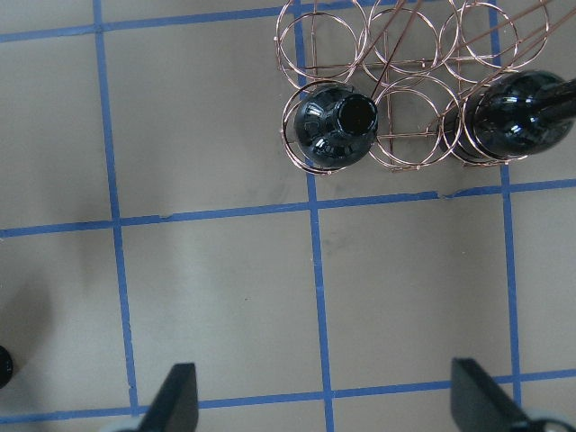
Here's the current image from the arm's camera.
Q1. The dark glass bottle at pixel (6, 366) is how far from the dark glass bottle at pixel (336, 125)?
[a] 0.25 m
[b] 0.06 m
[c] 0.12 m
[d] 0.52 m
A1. [d]

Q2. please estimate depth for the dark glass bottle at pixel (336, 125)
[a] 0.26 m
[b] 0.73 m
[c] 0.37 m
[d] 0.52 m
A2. [a]

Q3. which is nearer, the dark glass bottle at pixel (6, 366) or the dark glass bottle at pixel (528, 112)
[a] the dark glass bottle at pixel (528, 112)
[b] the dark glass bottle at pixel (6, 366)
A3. [a]

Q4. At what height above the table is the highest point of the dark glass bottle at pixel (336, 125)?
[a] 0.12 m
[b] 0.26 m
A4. [b]

